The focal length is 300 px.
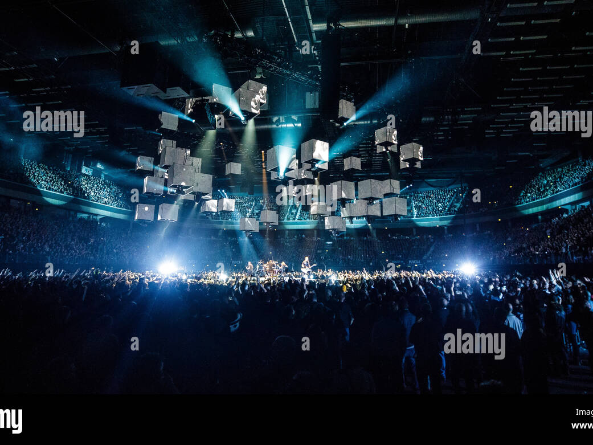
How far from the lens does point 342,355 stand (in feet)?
14.5

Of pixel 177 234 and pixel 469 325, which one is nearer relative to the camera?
pixel 469 325

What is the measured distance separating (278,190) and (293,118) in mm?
3353

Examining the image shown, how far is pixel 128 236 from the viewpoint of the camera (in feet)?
97.9

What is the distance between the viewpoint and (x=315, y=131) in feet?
37.3

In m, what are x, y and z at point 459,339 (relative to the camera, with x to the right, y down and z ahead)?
(2.55, 1.82, 4.58)

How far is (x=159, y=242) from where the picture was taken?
1268 inches

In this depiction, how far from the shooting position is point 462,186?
1156 inches

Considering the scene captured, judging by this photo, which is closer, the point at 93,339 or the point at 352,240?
the point at 93,339

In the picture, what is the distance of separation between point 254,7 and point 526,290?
35.1ft

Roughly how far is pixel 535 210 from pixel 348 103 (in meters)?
24.2

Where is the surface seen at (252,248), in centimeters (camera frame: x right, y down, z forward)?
(-552, 324, 3800)

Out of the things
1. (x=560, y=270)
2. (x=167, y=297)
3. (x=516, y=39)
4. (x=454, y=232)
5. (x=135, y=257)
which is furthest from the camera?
(x=454, y=232)

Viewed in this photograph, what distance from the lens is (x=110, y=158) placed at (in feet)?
81.7

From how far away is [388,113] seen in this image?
10378mm

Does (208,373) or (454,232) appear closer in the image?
(208,373)

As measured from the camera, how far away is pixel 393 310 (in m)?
5.52

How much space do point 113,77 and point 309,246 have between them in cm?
2834

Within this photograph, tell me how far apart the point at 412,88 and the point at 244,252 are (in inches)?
1210

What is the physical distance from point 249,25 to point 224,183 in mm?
13664

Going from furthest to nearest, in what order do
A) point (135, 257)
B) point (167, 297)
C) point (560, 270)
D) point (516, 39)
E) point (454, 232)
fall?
point (454, 232), point (135, 257), point (560, 270), point (516, 39), point (167, 297)

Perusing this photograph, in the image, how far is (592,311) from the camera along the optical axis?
6212 millimetres

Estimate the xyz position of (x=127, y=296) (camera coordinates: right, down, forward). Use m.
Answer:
(-4.31, 1.88, 7.82)
